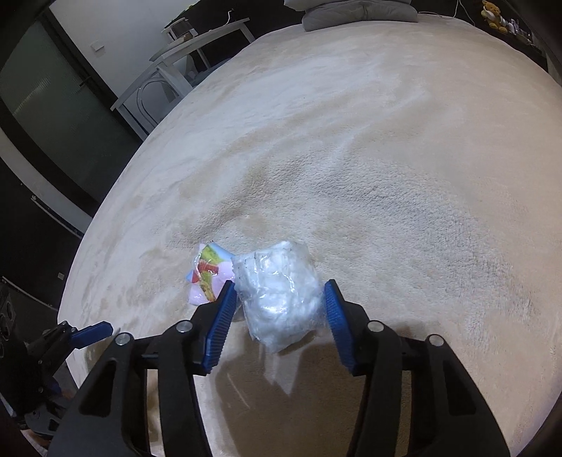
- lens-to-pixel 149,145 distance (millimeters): 456
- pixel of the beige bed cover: 403,158
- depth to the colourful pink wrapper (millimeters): 140
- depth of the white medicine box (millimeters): white medicine box not visible
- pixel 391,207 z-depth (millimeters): 120
